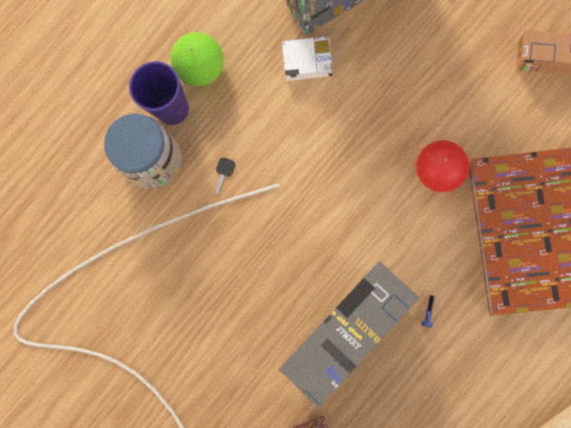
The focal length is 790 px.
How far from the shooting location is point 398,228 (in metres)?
1.094

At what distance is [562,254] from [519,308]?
92 millimetres

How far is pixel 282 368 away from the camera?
0.860 meters

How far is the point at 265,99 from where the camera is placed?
1.139 m

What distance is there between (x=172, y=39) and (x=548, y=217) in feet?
1.933

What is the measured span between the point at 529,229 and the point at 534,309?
105 millimetres

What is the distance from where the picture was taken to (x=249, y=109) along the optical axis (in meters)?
1.139

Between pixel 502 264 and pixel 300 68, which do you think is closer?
pixel 502 264

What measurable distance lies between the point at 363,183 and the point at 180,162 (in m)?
0.260

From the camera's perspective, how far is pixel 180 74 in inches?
43.42

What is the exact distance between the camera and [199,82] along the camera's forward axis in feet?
3.640

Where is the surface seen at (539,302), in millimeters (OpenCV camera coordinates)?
(332, 116, 1033)

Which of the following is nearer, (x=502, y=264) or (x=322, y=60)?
(x=502, y=264)

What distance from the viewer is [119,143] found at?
1.035 metres

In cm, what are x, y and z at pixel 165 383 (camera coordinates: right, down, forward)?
(-16.5, 23.3, 108.8)

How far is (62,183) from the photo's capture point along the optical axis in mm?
1146

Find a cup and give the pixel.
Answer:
(158, 92)

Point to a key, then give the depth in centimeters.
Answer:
(223, 171), 112.4 centimeters
